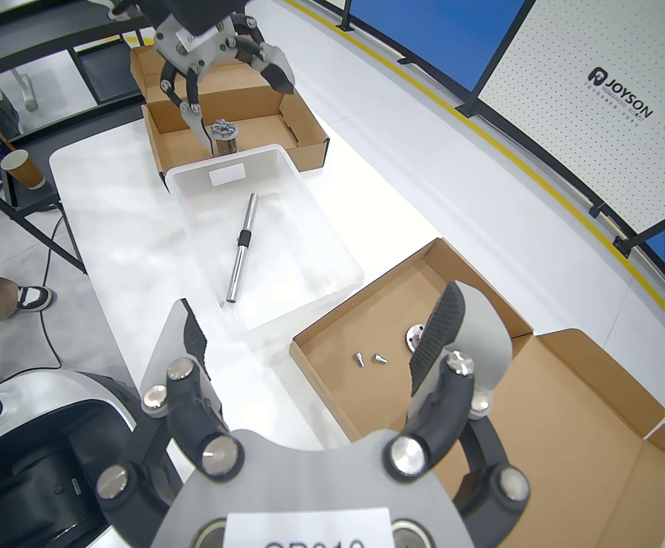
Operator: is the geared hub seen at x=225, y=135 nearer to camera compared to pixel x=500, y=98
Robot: yes
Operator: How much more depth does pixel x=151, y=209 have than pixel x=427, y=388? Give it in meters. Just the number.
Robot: 0.372
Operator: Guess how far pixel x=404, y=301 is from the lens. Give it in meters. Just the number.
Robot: 0.427
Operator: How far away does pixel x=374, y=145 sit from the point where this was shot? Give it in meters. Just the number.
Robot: 1.575
